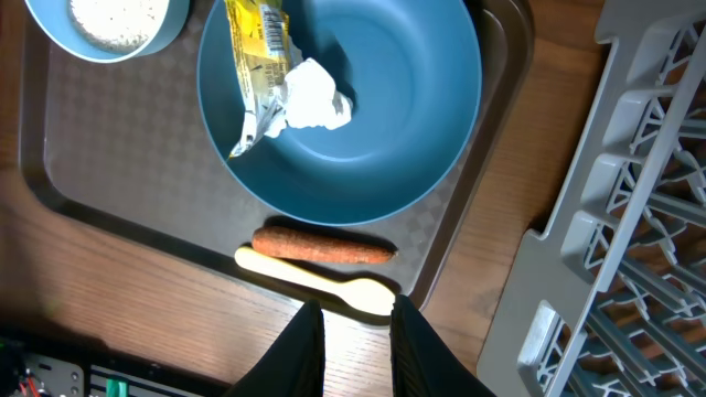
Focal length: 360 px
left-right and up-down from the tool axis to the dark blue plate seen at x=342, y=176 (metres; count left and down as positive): [0.008, 0.041]
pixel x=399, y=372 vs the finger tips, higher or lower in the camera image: lower
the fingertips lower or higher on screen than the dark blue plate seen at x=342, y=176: lower
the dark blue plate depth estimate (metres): 0.308
